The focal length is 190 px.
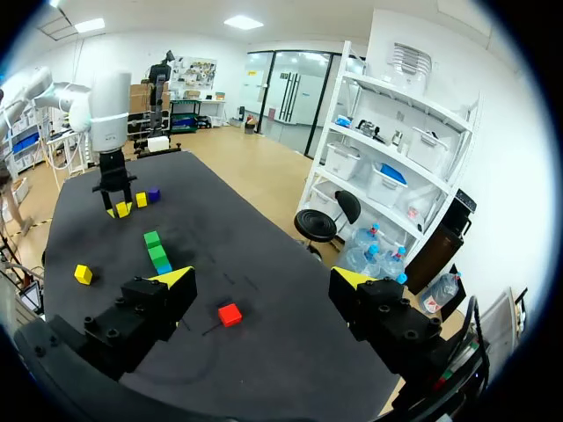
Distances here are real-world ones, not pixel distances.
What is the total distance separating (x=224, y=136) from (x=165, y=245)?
363.5 cm

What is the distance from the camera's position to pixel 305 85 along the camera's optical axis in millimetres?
2918

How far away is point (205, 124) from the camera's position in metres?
3.795

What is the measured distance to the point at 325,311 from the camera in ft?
1.089

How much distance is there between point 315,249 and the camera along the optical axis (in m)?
1.438

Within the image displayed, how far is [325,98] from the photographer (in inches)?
108.23

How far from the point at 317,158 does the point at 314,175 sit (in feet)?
0.513

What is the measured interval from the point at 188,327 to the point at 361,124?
61.48 inches

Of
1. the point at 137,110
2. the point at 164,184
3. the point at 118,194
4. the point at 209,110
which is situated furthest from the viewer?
the point at 209,110

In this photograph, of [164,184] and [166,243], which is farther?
[164,184]

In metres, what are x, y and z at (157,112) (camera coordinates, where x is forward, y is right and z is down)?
(2.162, -1.688, -1.395)

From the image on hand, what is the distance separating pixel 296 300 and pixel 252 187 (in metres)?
1.871

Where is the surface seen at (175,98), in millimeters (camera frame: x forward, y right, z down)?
(3251, -2091, -2381)

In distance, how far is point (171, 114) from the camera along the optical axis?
328.1cm

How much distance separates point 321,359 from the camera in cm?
24.0

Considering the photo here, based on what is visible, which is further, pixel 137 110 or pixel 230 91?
pixel 230 91

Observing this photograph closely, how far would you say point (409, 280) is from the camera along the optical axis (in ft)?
3.845

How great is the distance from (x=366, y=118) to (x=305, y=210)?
1105 mm

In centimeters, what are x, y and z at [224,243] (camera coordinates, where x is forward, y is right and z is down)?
(44.3, -11.0, 9.4)

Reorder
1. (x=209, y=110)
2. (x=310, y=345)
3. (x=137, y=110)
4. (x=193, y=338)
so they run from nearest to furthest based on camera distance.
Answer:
1. (x=193, y=338)
2. (x=310, y=345)
3. (x=137, y=110)
4. (x=209, y=110)

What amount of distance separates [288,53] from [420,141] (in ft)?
11.157

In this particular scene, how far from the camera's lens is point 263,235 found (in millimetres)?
495

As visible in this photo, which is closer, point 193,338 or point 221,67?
point 193,338
